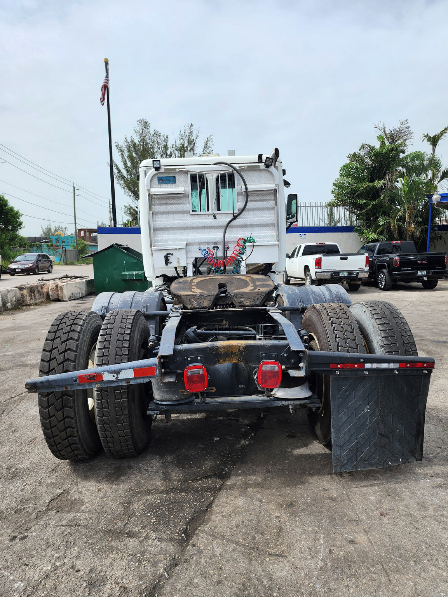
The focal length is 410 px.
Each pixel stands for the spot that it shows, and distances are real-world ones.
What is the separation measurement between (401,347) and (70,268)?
42.0 meters

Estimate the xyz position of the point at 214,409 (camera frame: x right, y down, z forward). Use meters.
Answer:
(-0.07, 0.79, 2.91)

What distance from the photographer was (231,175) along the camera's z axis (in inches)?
220

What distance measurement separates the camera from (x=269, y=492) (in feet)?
9.19

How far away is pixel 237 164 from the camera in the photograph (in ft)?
18.1

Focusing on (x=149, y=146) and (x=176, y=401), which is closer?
(x=176, y=401)

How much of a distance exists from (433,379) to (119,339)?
4.08 m

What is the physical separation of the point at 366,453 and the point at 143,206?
417 cm

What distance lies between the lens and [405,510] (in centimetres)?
257

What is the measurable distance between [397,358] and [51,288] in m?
13.8

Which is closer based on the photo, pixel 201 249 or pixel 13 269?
pixel 201 249

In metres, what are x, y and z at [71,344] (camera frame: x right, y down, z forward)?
(-1.16, 0.35, 3.15)

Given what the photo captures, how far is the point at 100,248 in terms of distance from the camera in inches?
828

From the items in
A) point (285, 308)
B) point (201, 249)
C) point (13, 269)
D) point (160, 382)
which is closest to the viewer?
point (160, 382)

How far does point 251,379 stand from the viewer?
3210 millimetres

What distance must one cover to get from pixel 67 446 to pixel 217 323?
70.6 inches

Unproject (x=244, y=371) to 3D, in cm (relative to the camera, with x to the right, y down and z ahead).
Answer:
(16, 57, 323)

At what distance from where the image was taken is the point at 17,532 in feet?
8.17

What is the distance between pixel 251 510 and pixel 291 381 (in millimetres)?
903

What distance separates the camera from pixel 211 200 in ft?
18.4

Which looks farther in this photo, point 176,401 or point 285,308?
point 285,308

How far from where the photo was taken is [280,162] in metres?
5.57

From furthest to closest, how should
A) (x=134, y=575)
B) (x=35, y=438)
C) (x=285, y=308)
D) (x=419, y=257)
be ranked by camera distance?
(x=419, y=257) → (x=285, y=308) → (x=35, y=438) → (x=134, y=575)
